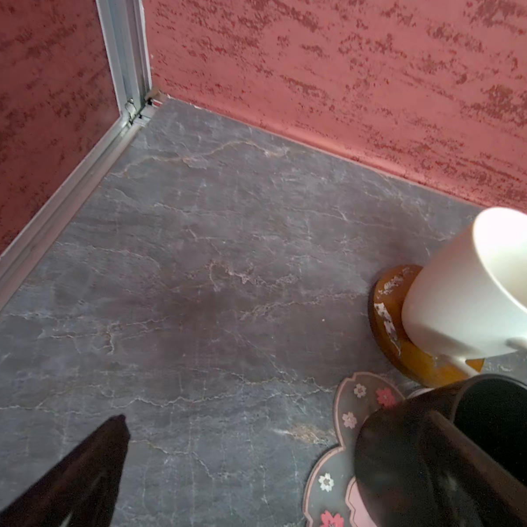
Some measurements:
The brown disc coaster at (389, 314) on the left side of the tool? Answer: No.
What is the two-direction offset between the gripper axis and the black cup at (517, 438)? Answer: Translate 14.0 cm right and 7.3 cm down.
What's the approach distance from the fingertips to the black cup at (517, 438)? Answer: Roughly 4.6 cm ahead of the tips.
Estimate how much forward motion is left before the fingertips come level with the brown disc coaster at (389, 314). Answer: 15.4 cm or so.
